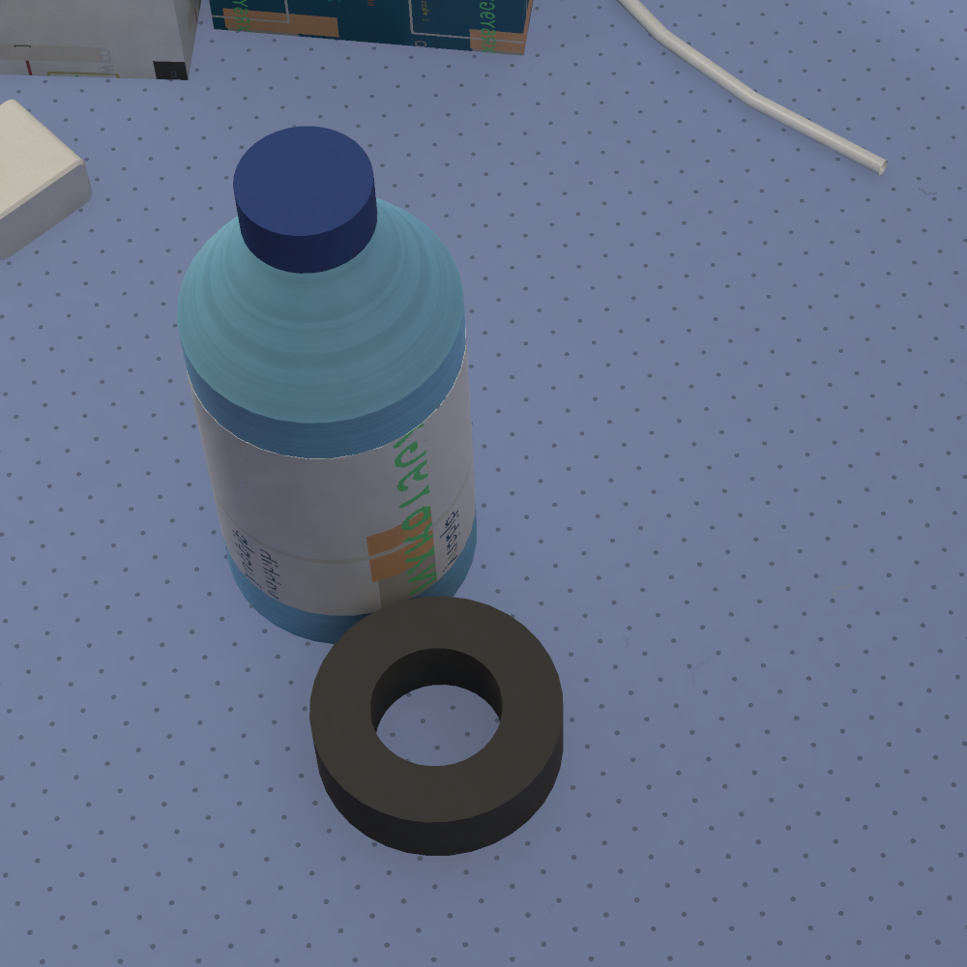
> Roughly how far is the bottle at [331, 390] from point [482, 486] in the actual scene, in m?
~0.119 meters
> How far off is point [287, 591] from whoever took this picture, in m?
~0.639 meters
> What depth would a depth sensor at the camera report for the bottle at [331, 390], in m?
~0.568 meters
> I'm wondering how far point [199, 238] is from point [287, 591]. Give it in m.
~0.134 meters
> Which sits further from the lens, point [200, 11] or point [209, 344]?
Point [200, 11]
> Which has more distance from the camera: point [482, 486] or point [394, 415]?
Point [482, 486]
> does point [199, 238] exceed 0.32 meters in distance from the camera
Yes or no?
Yes
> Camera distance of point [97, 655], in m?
~0.657 meters
